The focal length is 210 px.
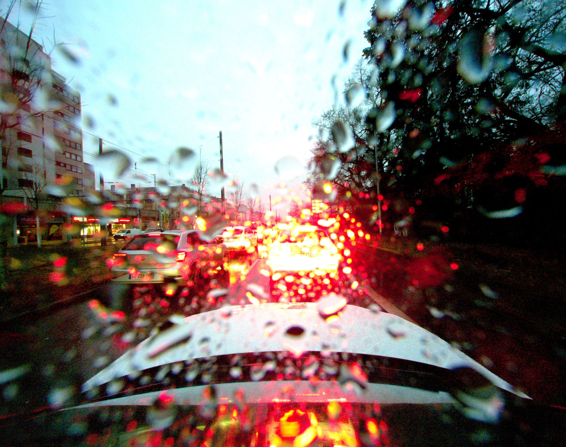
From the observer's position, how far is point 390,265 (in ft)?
24.7

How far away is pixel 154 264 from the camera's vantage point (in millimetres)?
4473

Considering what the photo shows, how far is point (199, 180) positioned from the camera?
45.7ft

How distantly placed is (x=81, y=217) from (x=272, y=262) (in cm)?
5021

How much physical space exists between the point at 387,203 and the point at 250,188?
80.3ft

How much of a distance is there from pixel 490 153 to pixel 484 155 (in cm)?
100

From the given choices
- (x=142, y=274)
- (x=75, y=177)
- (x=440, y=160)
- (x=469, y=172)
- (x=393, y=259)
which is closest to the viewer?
(x=142, y=274)

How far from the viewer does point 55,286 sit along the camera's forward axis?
5016mm

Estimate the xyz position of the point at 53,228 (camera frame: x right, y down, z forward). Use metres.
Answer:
(-36.66, 1.03, 33.21)

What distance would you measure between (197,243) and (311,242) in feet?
8.94

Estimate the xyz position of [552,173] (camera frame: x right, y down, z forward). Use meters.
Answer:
(7.63, -1.37, 6.08)

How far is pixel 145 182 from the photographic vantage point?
767 inches

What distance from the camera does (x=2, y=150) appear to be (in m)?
4.47

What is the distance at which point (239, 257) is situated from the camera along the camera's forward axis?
1057cm

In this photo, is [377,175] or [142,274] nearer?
[142,274]

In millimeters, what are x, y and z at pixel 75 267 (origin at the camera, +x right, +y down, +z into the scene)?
(-8016, 1669, 8006)

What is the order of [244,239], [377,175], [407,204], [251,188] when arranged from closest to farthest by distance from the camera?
[407,204] < [244,239] < [377,175] < [251,188]

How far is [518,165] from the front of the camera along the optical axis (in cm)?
557

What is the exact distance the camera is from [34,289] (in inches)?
190

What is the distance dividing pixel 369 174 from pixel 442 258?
8933 millimetres

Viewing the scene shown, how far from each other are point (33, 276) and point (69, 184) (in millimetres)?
59787

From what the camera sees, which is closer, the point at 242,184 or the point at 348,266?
the point at 348,266
